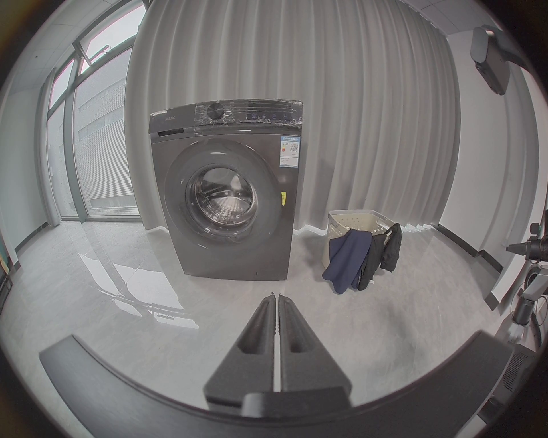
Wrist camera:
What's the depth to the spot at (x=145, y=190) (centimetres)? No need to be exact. Its depth is about 102cm.
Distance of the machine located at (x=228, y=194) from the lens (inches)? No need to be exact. Maybe 25in.
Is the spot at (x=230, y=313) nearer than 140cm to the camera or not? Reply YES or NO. YES.
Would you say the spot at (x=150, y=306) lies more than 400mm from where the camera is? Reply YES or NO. YES.
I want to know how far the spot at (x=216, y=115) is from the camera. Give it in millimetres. Looks like 416mm.
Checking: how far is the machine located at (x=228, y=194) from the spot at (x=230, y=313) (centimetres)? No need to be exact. Approximately 54cm.
